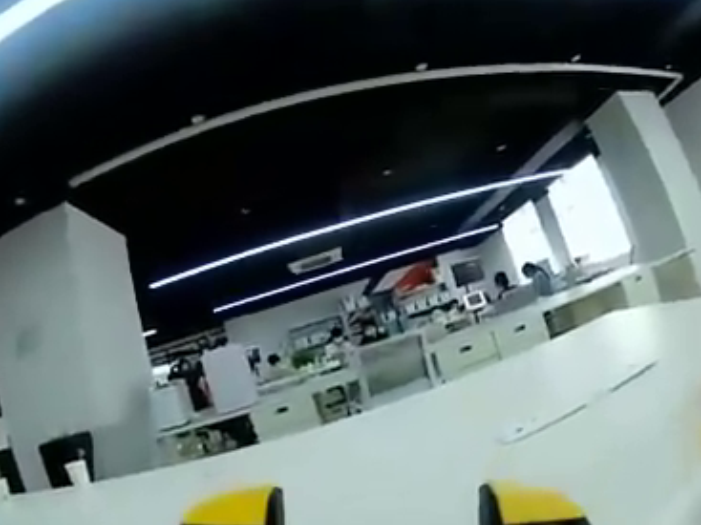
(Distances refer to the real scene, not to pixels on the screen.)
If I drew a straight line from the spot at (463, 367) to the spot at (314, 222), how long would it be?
2.94 meters.
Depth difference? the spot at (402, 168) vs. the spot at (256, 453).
3.40 meters.
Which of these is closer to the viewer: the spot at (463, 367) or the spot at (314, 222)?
The spot at (463, 367).
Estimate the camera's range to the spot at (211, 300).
4.84 meters.
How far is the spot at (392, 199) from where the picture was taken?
4.92 meters.
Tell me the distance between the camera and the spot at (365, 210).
4.96 meters.
